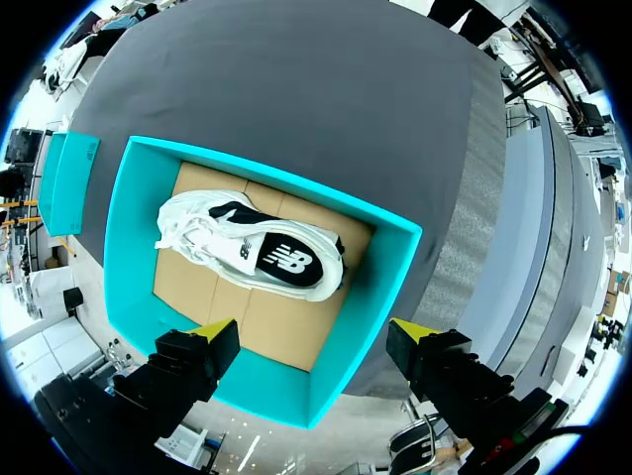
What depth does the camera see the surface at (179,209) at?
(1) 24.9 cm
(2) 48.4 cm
1
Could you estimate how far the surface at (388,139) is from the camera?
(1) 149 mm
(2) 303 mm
2
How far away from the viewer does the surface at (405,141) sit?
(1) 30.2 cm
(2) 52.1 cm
1
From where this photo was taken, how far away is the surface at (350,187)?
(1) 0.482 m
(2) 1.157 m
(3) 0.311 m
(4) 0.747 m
3
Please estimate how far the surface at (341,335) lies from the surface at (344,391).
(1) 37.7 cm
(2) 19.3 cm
2
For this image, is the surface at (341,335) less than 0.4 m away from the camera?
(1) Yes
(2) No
1
